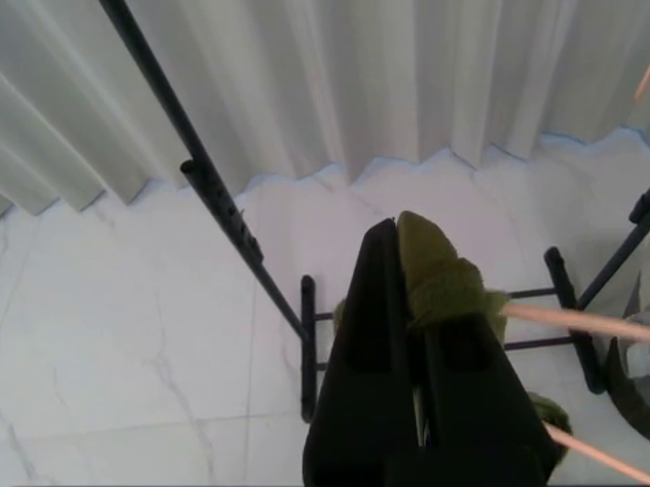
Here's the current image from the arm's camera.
I'd like to know the distance between the spot at pixel (286, 85) and the spot at pixel (14, 207). Use cm.
Around 114 cm
Calculate the distance from the spot at pixel (133, 148) to the spot at pixel (490, 223). Use cm.
Around 115 cm
Please compute the straight-line distance between the spot at pixel (446, 174) and the spot at pixel (398, 103). Use cm.
Around 31 cm
